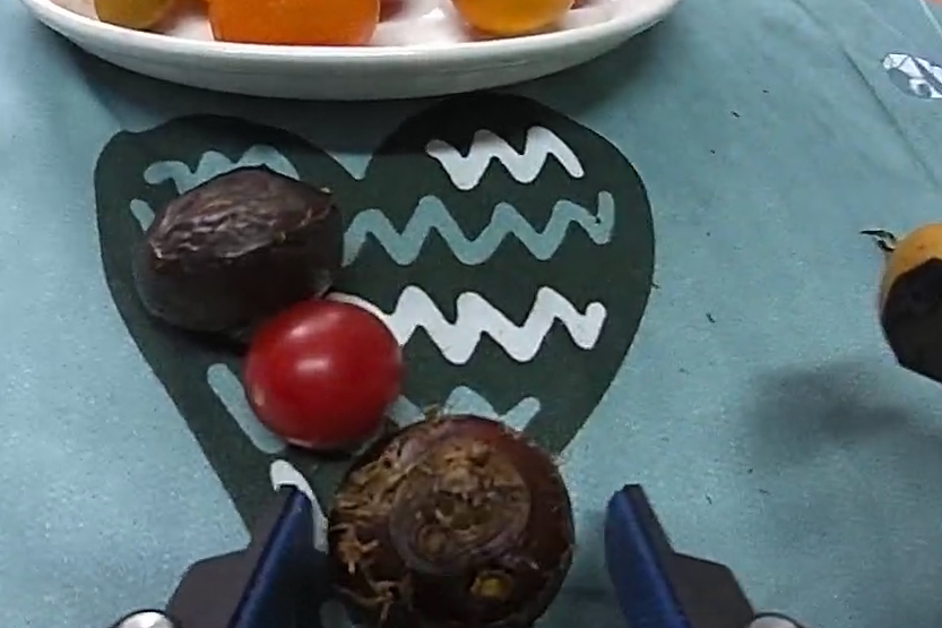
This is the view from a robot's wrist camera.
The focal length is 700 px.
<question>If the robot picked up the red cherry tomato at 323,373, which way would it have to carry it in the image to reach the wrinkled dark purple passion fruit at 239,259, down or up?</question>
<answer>up</answer>
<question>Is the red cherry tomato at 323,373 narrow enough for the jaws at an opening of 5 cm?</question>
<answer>Yes.</answer>
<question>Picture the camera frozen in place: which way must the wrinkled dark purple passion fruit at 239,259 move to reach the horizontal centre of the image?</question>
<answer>right</answer>
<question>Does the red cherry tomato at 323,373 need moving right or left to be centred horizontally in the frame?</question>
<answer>right</answer>
